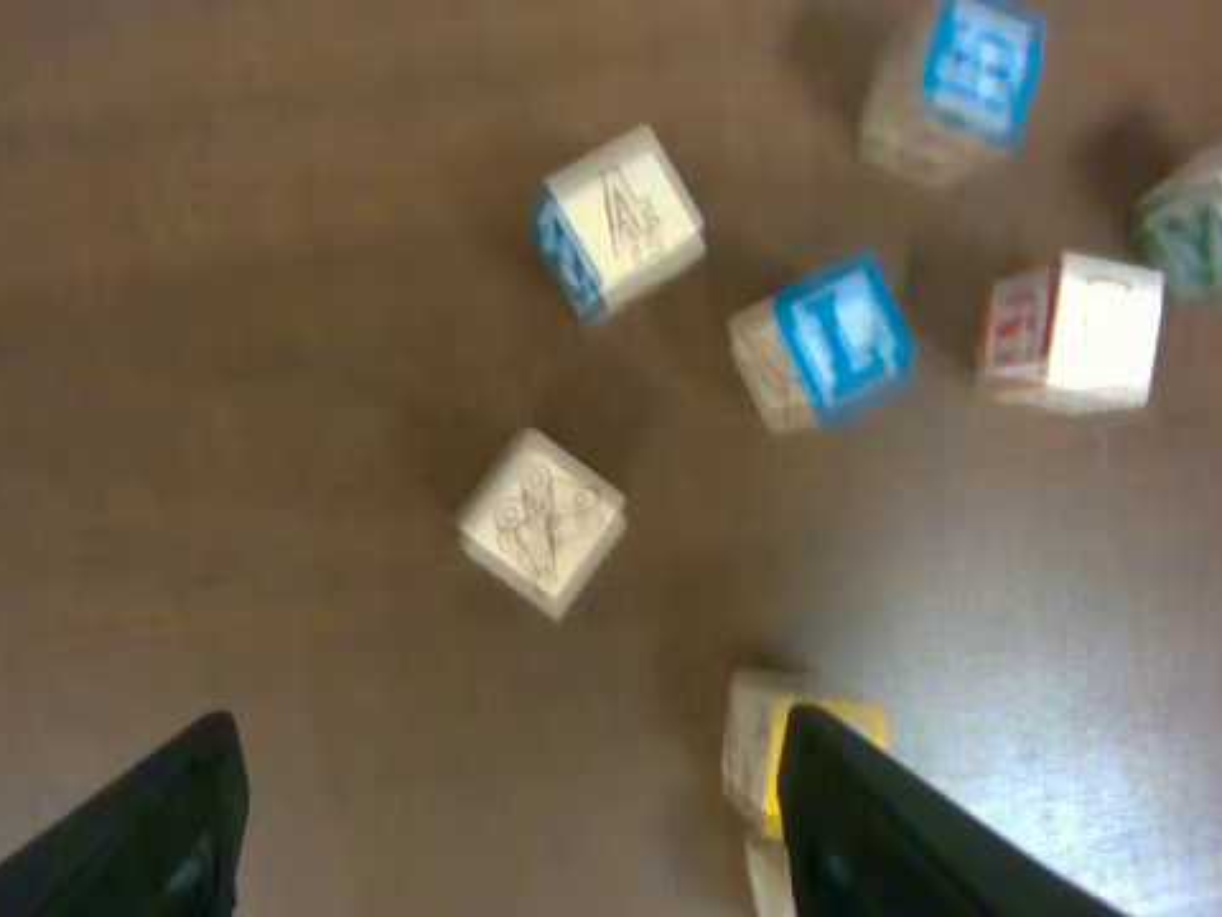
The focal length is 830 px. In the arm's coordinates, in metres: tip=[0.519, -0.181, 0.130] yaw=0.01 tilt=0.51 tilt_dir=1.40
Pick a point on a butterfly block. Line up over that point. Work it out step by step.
Butterfly block: pixel (614, 217)
Going straight down, the gripper lands at: (465, 602)
Error right in the picture ≈ 0.034 m
Error up in the picture ≈ 0.099 m
Picture right, in the arm's axes = (cos(yaw), sin(yaw)) = (cos(0.01), sin(0.01)) = (1.000, 0.010)
Picture up, in the arm's axes = (-sin(yaw), cos(yaw)) = (-0.010, 1.000)
Move = error right × picture right + error up × picture up = 0.034 × (1.000, 0.010) + 0.099 × (-0.010, 1.000) = (0.033, 0.099) m
Target = tip + move = (0.519, -0.181) + (0.033, 0.099) = (0.552, -0.082) m
Length of the move = √(0.033² + 0.099²) = 0.104 m
Lined up to begin with (within 0.02 m)? 0.104 ≥ 0.02, so no
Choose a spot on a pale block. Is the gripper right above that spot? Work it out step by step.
Pale block: pixel (1073, 314)
Going straight down, the gripper lands at: (465, 602)
Error right in the picture ≈ 0.160 m
Error up in the picture ≈ 0.079 m
Picture right, in the arm's axes = (cos(yaw), sin(yaw)) = (cos(0.01), sin(0.01)) = (1.000, 0.010)
Picture up, in the arm's axes = (-sin(yaw), cos(yaw)) = (-0.010, 1.000)
Move = error right × picture right + error up × picture up = 0.160 × (1.000, 0.010) + 0.079 × (-0.010, 1.000) = (0.159, 0.081) m
Target = tip + move = (0.519, -0.181) + (0.159, 0.081) = (0.678, -0.100) m
Length of the move = √(0.159² + 0.081²) = 0.178 m
Lined up (within 0.02 m)? 0.178 ≥ 0.02, so no
